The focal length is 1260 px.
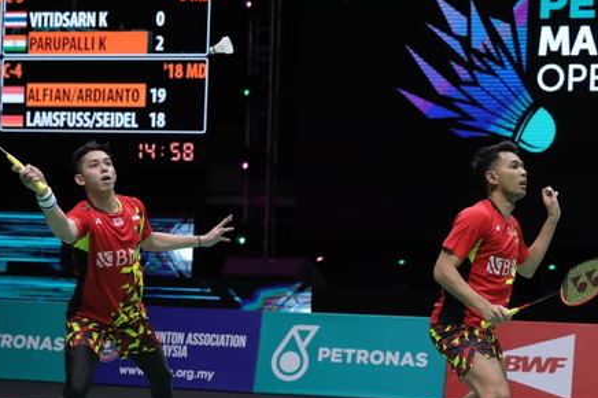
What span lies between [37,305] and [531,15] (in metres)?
6.11

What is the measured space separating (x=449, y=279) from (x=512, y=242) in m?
0.53

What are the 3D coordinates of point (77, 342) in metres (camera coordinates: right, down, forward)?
(-1.19, 0.77, 6.76)

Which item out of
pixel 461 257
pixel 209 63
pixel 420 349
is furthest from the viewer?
pixel 209 63

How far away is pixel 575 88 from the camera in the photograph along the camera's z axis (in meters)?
13.7

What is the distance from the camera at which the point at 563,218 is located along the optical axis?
44.6 ft

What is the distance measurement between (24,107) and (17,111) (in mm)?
89

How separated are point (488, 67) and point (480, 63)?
10 cm

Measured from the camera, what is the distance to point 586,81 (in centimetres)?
1361

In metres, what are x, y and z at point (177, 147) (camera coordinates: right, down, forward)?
(-1.30, -0.55, 13.55)

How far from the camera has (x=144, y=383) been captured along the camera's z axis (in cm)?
1222

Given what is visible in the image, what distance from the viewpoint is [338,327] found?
11.6 metres

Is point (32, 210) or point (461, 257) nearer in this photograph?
point (461, 257)

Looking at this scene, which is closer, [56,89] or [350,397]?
[350,397]

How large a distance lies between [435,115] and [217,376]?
3995 mm

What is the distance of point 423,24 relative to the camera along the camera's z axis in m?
14.2

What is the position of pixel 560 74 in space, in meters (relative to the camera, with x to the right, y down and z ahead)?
(2.83, -1.35, 13.67)

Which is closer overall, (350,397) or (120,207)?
(120,207)

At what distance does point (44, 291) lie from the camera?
14878 millimetres

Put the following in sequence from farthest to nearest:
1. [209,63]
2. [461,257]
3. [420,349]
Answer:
[209,63] → [420,349] → [461,257]

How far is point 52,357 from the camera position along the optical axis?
1227 cm

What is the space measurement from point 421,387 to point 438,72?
4131 mm

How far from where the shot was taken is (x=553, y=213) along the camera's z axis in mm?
6419
